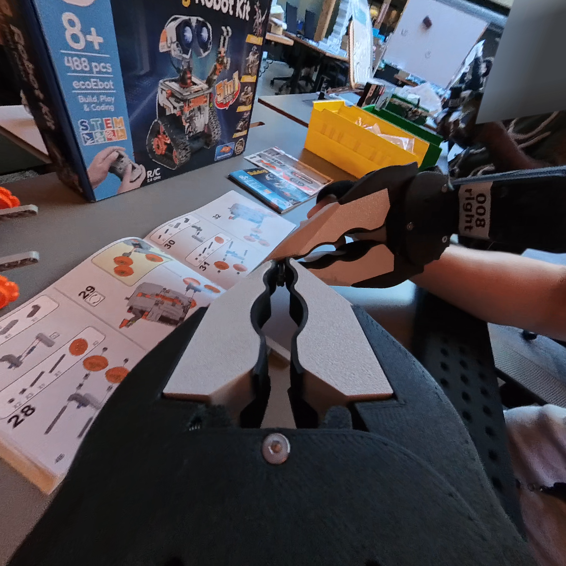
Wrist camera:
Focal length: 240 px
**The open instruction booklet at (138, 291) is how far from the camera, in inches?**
It's roughly 8.6 in from the lens.

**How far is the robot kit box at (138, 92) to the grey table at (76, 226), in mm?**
Best guess: 163 mm.

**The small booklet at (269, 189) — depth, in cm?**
Looks like 43.0 cm.

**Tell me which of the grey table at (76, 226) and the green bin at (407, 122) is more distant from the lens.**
That's the green bin.

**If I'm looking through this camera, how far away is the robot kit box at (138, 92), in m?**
Depth: 0.262 m.

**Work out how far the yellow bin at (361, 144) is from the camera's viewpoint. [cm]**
About 56.0 cm from the camera.

